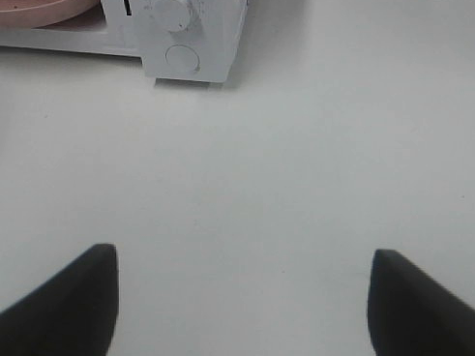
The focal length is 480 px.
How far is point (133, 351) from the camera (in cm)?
35.2
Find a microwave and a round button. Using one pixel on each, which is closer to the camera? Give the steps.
Microwave: at (163, 2), depth ≈ 42.9 cm
Round button: at (182, 58), depth ≈ 48.8 cm
Comparison: 42.9 < 48.8
Closer to the camera: microwave
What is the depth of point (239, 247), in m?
0.40
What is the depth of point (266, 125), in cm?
49.2
